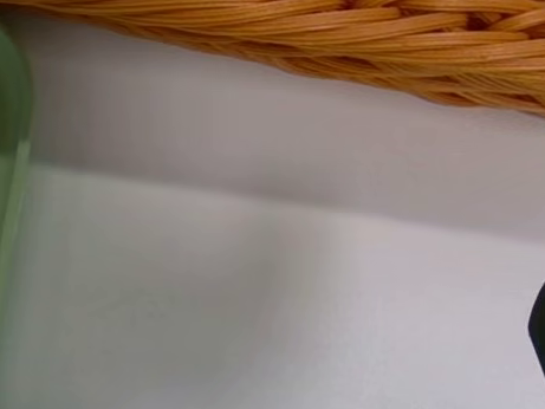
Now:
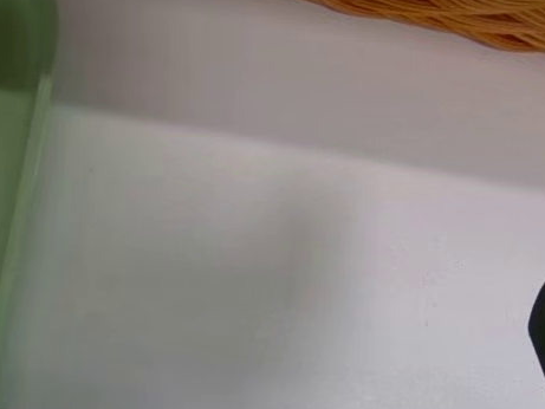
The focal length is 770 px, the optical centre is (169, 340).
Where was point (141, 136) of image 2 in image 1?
[114, 192]
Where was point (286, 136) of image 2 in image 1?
[249, 189]
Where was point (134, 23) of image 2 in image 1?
[106, 88]
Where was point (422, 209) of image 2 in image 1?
[377, 254]
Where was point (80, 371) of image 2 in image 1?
out of view
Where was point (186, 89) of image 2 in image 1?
[155, 148]
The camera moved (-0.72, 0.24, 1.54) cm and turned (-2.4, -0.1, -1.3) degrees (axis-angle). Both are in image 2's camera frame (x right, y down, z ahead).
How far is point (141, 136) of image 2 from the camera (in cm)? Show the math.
Match in image 1: (114, 192)
Lens distortion: small
With the camera's turn undone = (114, 192) rotated by (2.4, 0.1, 1.3) degrees = (119, 157)
Disparity in x = 119 - 141 = -22 px
Pixels from centre = 119 - 169 = -50 px
Depth = (focal length * move right - pixels from centre * move ahead) / disparity = (770 * (-0.72) - (-50) * 1.54) / (-22) = (-554.4 - (-77)) / (-22) = -477.4 / (-22) = 21.7 cm
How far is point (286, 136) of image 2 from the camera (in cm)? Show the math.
Match in image 1: (249, 189)
Lens distortion: small
With the camera's turn undone = (249, 189) rotated by (2.4, 0.1, 1.3) degrees = (255, 157)
Disparity in x = 255 - 286 = -31 px
Pixels from centre = 255 - 169 = 86 px
Depth = (focal length * move right - pixels from centre * move ahead) / disparity = (770 * (-0.72) - 86 * 1.54) / (-31) = (-554.4 - 132.44) / (-31) = -686.84 / (-31) = 22.2 cm
